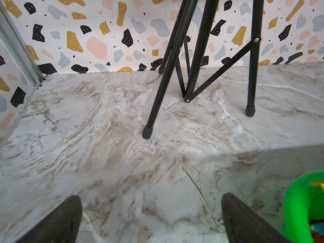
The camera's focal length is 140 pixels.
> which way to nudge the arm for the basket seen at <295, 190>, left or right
Right.
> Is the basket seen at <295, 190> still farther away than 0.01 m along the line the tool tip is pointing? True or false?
True.
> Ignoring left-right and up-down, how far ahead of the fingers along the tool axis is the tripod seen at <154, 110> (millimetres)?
~165 mm.
